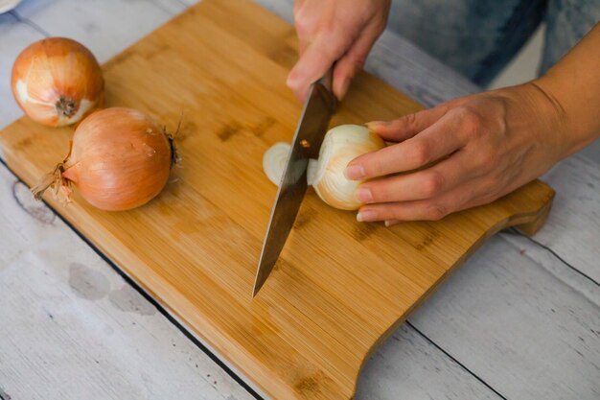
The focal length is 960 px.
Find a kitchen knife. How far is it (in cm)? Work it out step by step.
Location: (296, 173)
Endpoints: (254, 295), (333, 67)
Apparent span = sqrt((333 - 254)^2 + (295 - 67)^2) = 241 px
Real span: about 17.5 cm
Depth = focal length * real span / apparent span = 960 * 17.5 / 241 = 69.7 cm
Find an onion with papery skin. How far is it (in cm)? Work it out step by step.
Location: (114, 161)
Endpoints: (32, 190), (172, 140)
Apparent span = sqrt((172 - 32)^2 + (190 - 140)^2) = 149 px
Real span: about 10.5 cm
Depth = focal length * real span / apparent span = 960 * 10.5 / 149 = 67.7 cm
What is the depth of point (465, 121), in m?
0.679
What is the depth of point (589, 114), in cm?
71.5
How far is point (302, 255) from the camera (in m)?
0.698
